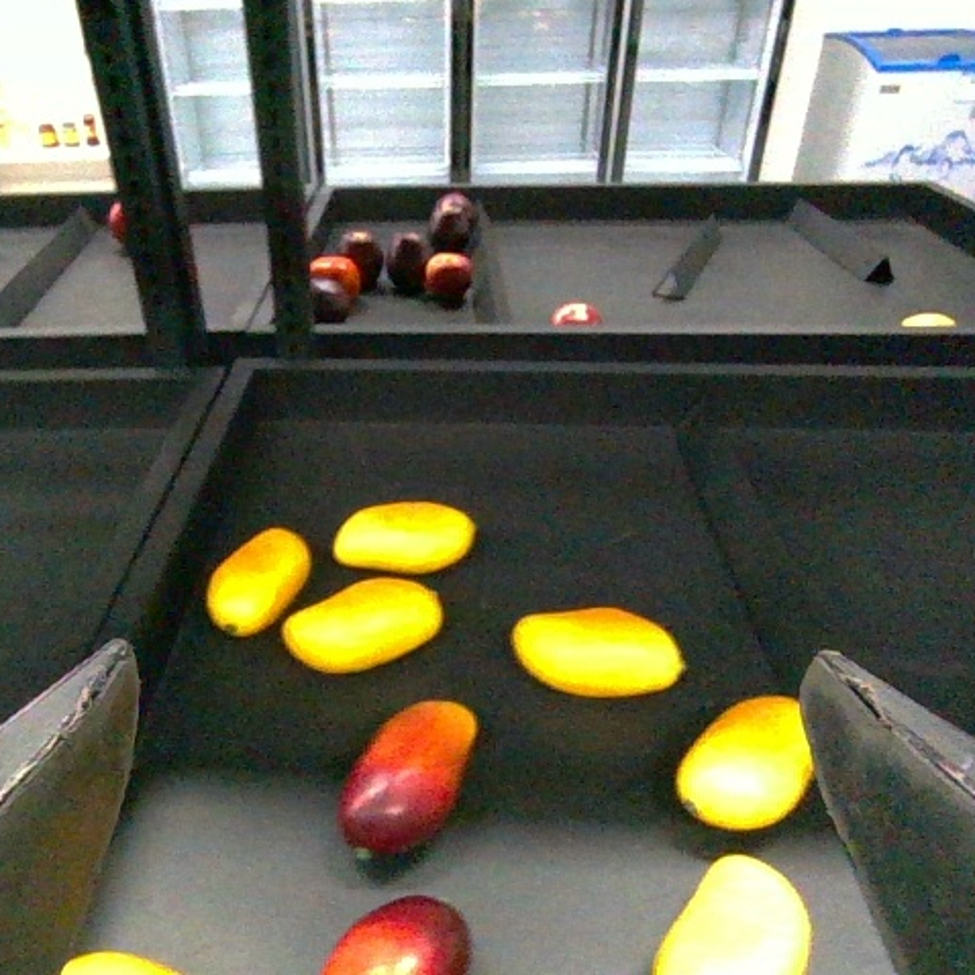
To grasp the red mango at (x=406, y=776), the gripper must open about 6.5 centimeters.
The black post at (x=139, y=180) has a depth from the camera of 82.4 centimeters.
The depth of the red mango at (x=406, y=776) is 50.6 centimeters.
